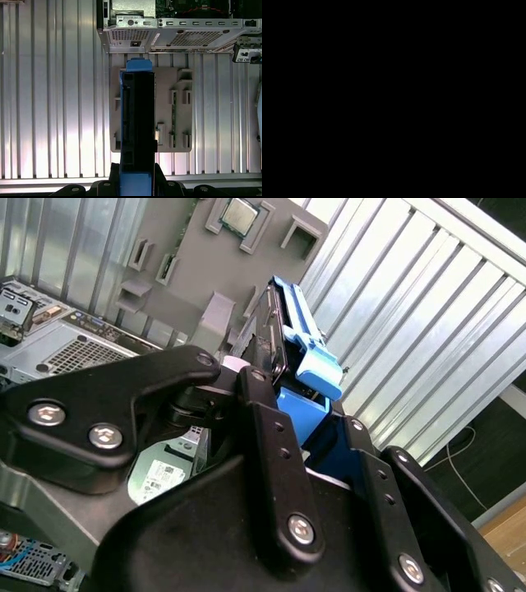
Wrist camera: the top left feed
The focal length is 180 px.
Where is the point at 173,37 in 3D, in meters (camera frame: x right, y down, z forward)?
(0.081, -0.116, 0.354)

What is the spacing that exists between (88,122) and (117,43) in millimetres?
212

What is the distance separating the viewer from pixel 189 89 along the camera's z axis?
1.530 ft

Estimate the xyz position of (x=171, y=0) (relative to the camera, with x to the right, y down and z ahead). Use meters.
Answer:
(0.102, -0.243, 0.458)

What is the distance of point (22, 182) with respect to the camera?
461 mm

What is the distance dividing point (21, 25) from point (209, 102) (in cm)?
52.6

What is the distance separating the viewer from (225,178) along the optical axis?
48.8 centimetres

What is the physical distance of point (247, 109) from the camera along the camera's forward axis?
48.8 centimetres

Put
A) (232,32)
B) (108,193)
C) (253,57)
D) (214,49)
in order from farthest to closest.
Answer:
(214,49) > (253,57) > (232,32) > (108,193)

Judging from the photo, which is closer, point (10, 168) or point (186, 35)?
point (186, 35)

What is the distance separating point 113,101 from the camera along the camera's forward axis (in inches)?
17.98

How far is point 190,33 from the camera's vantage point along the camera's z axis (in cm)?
33.1

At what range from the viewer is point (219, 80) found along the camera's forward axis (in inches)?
19.06

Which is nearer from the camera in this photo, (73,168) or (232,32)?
(232,32)

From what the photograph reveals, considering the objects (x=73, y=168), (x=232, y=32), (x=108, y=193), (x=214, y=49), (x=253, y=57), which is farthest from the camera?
(x=73, y=168)

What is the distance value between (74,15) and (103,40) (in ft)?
0.56

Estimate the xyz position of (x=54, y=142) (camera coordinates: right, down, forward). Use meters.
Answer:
(-0.197, 0.115, 0.465)

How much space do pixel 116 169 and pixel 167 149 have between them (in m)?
0.36

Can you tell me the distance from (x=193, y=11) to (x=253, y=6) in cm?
23.2

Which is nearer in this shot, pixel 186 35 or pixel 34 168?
pixel 186 35

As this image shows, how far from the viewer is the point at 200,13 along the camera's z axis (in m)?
0.32

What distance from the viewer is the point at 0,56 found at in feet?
1.50

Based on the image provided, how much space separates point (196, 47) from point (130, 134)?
1.176 feet
